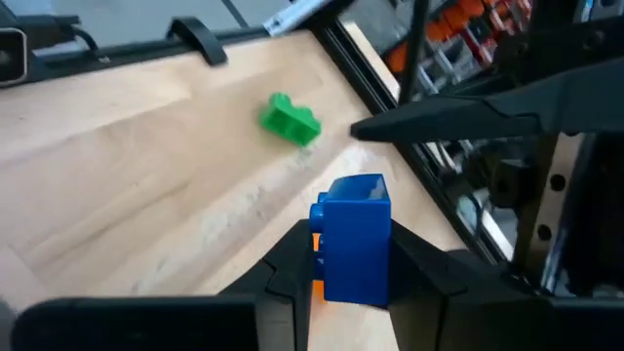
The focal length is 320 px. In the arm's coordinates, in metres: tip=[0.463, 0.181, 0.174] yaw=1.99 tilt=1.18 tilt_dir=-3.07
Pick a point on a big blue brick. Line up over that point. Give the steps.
Big blue brick: pixel (349, 214)
Going straight down, the gripper lands at: (344, 231)
Offset right in the image ≈ -0.013 m
Offset up in the image ≈ -0.006 m (measured in the arm's xy plane; from this camera angle, the point appears above the landing spot)
Image right, in the arm's axes = (cos(yaw), sin(yaw)) = (cos(1.99), sin(1.99)) = (-0.407, 0.913)
Image up, in the arm's axes = (-sin(yaw), cos(yaw)) = (-0.913, -0.407)
Move = offset right × image right + offset up × image up = -0.013 × (-0.407, 0.913) + (-0.006) × (-0.913, -0.407) = (0.011, -0.009) m
Target = tip + move = (0.463, 0.181) + (0.011, -0.009) = (0.474, 0.172) m
Distance to move = √(0.011² + (-0.009)²) = 0.014 m
Lined up before the move (within 0.02 m)? 0.014 < 0.02, so yes
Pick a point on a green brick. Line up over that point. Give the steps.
Green brick: pixel (289, 120)
Going straight down, the gripper lands at: (344, 231)
Offset right in the image ≈ 0.054 m (measured in the arm's xy plane; from this camera angle, the point appears left of the landing spot)
Offset up in the image ≈ 0.212 m
Image right, in the arm's axes = (cos(yaw), sin(yaw)) = (cos(1.99), sin(1.99)) = (-0.407, 0.913)
Image up, in the arm's axes = (-sin(yaw), cos(yaw)) = (-0.913, -0.407)
Move = offset right × image right + offset up × image up = 0.054 × (-0.407, 0.913) + 0.212 × (-0.913, -0.407) = (-0.216, -0.037) m
Target = tip + move = (0.463, 0.181) + (-0.216, -0.037) = (0.247, 0.144) m
Distance to move = √((-0.216)² + (-0.037)²) = 0.219 m
Lined up before the move (within 0.02 m)? 0.219 ≥ 0.02, so no
